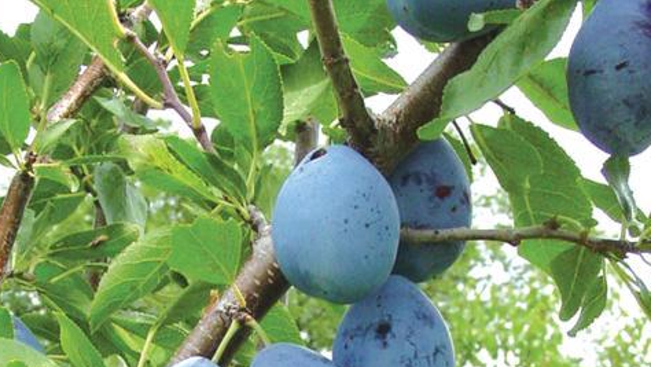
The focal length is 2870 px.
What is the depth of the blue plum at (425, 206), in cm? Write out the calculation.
Endpoints: (428, 141), (435, 278)
Real span ≈ 4.1 cm
Span in the image = sqrt((435 - 428)^2 + (278 - 141)^2) = 137 px
Distance from the camera = focal length * real span / span in the image = 2870 * 4.1 / 137 = 85.9 cm
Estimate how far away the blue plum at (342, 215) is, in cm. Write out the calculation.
Endpoints: (334, 145), (334, 303)
Real span ≈ 4.6 cm
Span in the image = 303 - 145 = 158 px
Distance from the camera = focal length * real span / span in the image = 2870 * 4.6 / 158 = 83.6 cm
